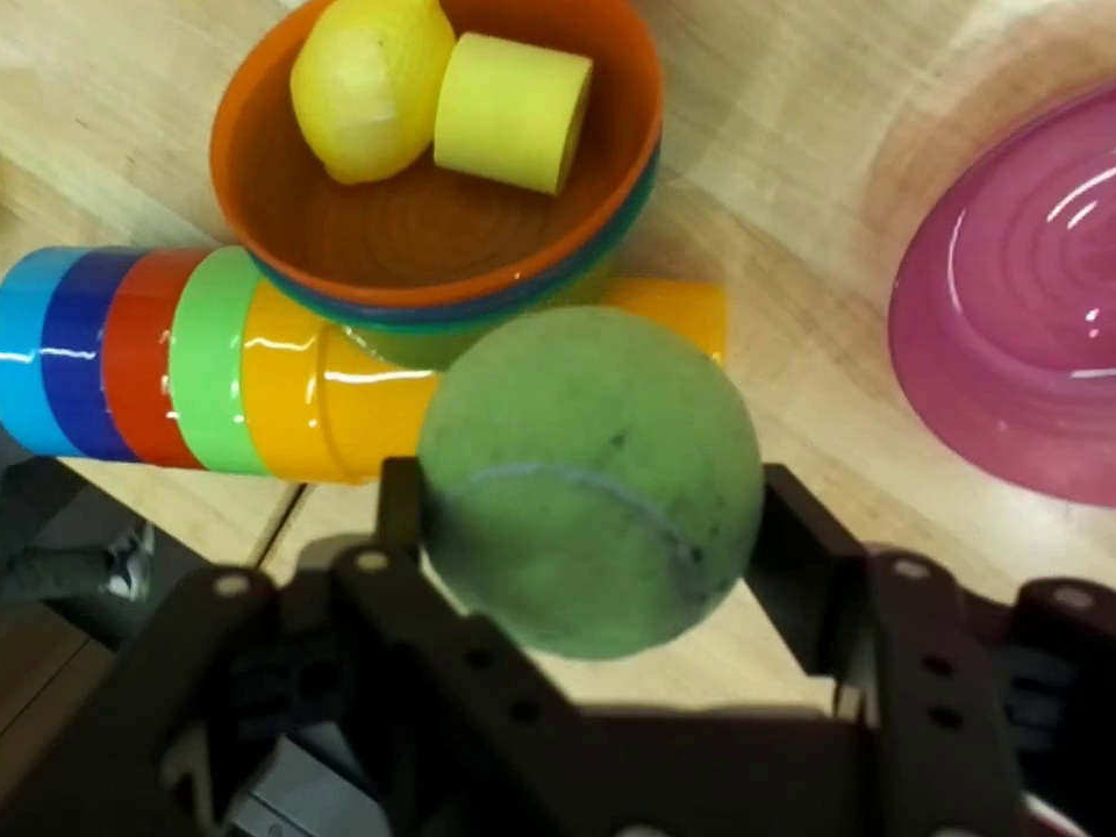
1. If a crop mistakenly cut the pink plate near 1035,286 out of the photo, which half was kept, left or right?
Left
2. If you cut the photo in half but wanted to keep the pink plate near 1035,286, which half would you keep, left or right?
Right
